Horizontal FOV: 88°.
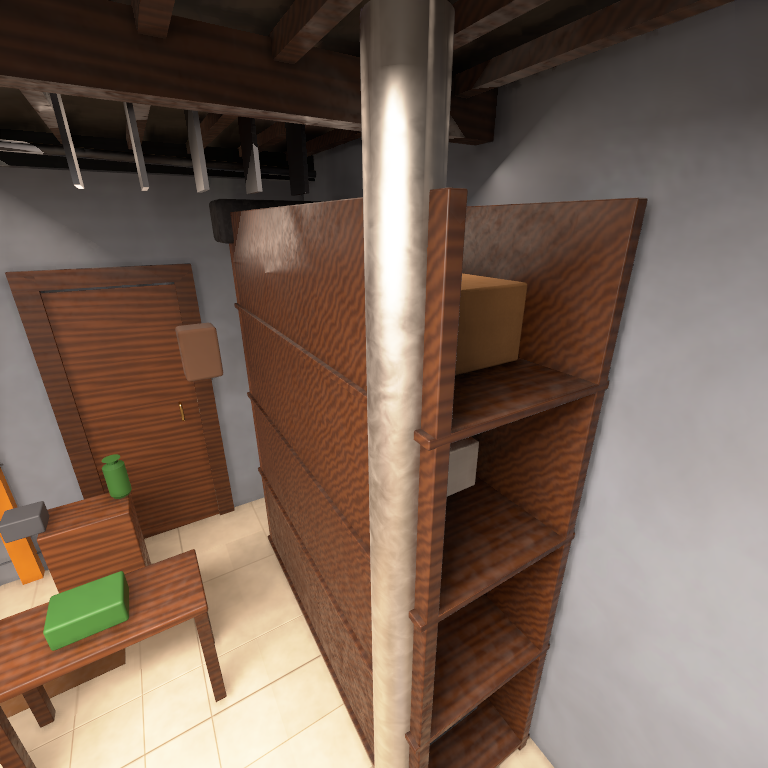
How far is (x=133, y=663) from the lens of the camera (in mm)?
2425

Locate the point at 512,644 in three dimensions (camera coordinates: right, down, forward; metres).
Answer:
(0.571, 1.158, 1.766)

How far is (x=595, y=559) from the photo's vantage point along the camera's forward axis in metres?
1.514

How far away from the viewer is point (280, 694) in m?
2.263

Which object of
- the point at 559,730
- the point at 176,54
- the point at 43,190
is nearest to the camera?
the point at 176,54

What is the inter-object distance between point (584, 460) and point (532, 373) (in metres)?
0.355

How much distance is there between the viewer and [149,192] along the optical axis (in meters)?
2.669

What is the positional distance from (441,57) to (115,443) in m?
3.327

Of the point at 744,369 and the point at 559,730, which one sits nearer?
the point at 744,369

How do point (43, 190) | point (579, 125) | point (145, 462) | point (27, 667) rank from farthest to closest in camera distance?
1. point (145, 462)
2. point (43, 190)
3. point (27, 667)
4. point (579, 125)

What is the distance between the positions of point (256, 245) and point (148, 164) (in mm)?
1157

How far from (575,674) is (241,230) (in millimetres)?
2650

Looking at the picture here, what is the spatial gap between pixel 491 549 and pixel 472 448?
38.6 cm

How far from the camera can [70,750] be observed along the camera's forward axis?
2.025 meters

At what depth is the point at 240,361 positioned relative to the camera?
3.350 m

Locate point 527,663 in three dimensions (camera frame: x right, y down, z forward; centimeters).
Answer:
(61.3, 119.4, 169.6)

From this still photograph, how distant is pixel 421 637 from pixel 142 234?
2.939m

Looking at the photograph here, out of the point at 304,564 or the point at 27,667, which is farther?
the point at 304,564

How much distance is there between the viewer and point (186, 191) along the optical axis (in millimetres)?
2775

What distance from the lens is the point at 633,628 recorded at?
1434 millimetres

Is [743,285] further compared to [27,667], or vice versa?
[27,667]

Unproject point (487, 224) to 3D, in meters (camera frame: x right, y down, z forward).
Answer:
(0.396, -0.611, 1.521)

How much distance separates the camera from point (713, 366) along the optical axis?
1.073m
